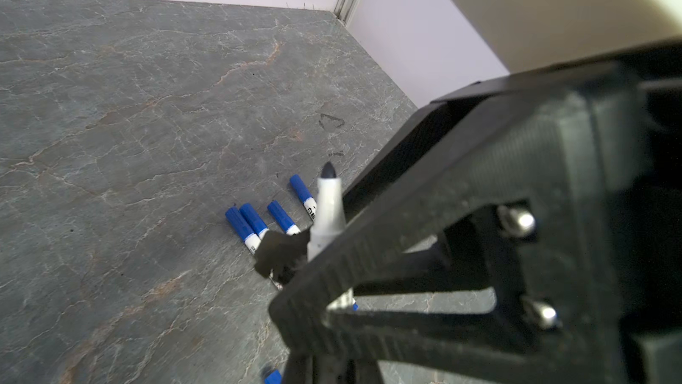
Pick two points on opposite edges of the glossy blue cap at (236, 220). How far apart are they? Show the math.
Actual span ≈ 3.2 cm
Opposite edges: (229, 209), (248, 236)
Span in the image = √((248 - 229)² + (236 - 209)²) = 33 px
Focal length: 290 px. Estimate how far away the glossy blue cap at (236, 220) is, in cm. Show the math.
Distance = focal length × actual span / span in the image = 290 × 3.2 / 33 = 28.1 cm
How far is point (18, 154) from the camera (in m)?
0.26
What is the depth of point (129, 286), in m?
0.23
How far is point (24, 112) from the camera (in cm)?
27.6
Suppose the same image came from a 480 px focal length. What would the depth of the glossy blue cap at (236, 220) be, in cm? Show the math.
Distance = focal length × actual span / span in the image = 480 × 3.2 / 33 = 46.5 cm
